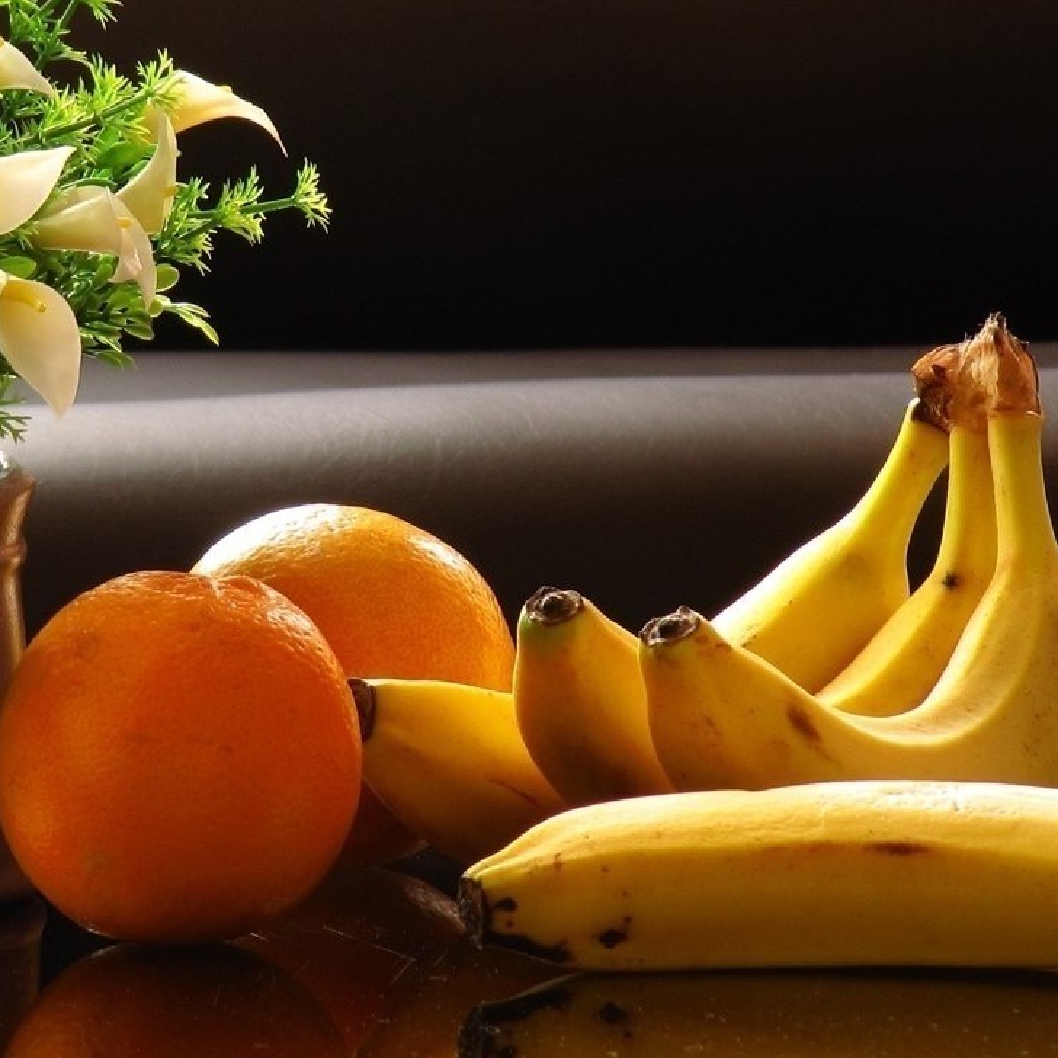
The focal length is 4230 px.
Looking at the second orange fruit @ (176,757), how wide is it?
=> About 74 millimeters
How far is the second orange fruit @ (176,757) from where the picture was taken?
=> About 854 millimeters
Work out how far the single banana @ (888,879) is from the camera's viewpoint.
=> About 839 millimeters
